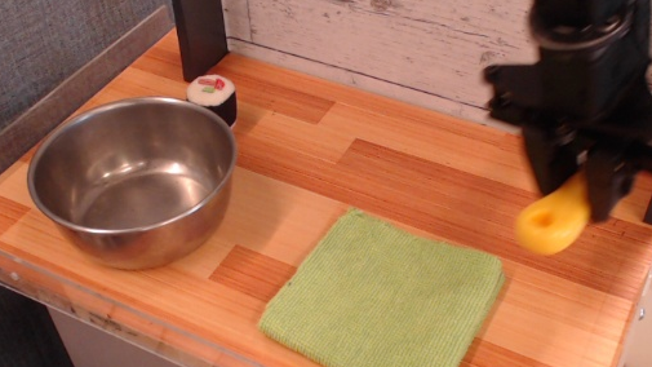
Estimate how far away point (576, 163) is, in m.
0.403
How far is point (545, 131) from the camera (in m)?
0.367
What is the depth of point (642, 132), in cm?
32.8
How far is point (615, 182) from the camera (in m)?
0.352
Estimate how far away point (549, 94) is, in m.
0.346
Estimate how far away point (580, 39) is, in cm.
30.6
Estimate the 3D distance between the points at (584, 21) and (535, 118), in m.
0.072
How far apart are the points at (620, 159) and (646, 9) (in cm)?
6.3
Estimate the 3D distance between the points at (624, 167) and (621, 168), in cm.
0.3
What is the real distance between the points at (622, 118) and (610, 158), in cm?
1.9
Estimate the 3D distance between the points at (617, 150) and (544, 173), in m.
0.047
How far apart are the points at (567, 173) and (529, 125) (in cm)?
4.6
